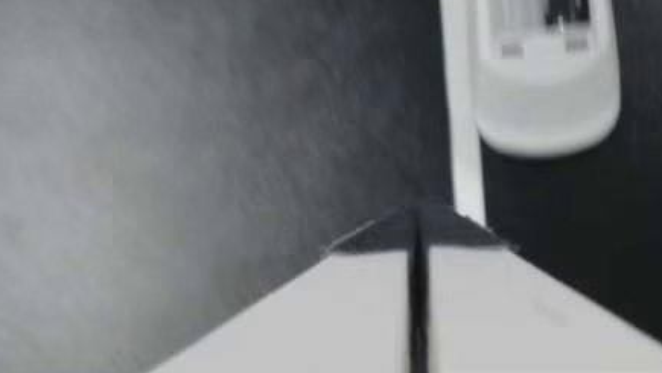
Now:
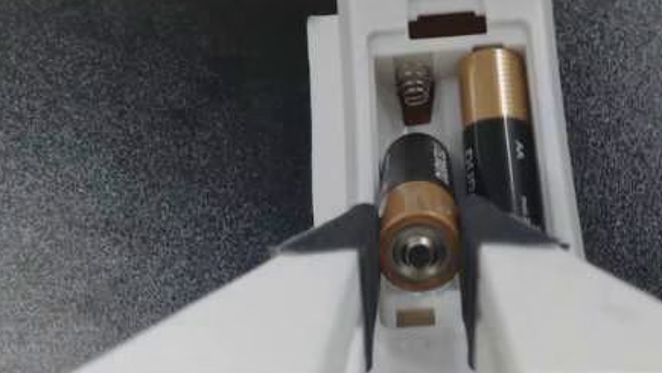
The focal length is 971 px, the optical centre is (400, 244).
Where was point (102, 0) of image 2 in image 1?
out of view
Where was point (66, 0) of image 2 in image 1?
out of view
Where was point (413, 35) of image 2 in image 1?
out of view
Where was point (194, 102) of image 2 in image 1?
out of view
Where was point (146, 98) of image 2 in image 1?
out of view
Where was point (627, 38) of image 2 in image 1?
out of view
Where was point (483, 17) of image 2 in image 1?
out of view
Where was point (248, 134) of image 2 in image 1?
out of view
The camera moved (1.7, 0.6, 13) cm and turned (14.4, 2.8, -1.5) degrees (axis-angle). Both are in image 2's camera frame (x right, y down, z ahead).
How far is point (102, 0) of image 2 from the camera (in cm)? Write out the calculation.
In image 1: out of view, so can't triangulate
Depth by eye: about 23.1 cm
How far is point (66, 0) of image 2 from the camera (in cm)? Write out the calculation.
In image 1: out of view, so can't triangulate
Depth by eye: about 23.1 cm
